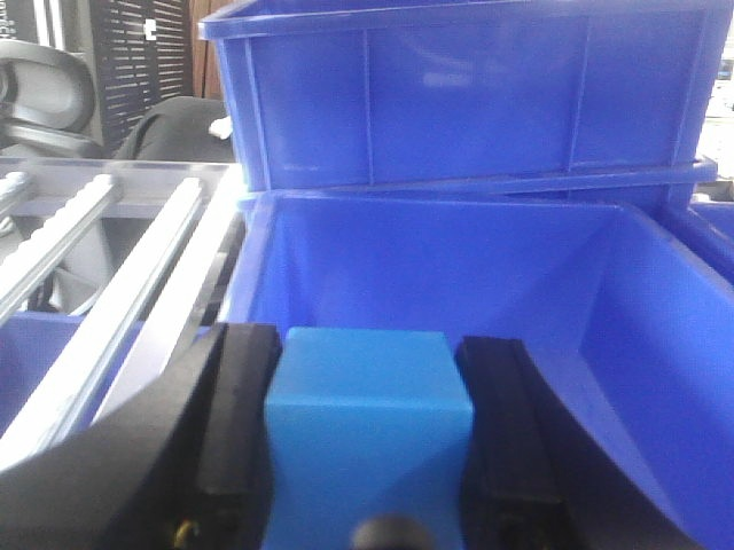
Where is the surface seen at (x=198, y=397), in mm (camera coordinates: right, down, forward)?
(-25, 24, 92)

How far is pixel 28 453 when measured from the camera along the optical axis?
465 millimetres

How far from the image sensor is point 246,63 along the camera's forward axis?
0.484 m

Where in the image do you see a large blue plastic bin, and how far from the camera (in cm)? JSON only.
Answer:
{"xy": [642, 311], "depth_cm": 47.6}

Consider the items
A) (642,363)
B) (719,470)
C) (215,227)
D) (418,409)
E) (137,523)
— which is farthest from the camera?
(215,227)

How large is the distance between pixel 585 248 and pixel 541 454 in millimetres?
495

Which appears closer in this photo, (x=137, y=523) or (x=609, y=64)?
(x=137, y=523)

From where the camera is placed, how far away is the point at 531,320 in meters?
0.574

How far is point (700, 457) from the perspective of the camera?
399mm

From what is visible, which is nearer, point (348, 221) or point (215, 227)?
point (348, 221)

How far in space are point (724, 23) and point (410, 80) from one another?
262mm

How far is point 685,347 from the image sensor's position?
419 millimetres

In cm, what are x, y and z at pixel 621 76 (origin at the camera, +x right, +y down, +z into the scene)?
(23.1, -15.0, 49.5)

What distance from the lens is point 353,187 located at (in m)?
0.537

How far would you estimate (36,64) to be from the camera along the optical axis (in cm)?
104.9

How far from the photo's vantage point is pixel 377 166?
53.2cm

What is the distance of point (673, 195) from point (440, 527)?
21.22 inches

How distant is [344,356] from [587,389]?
498mm
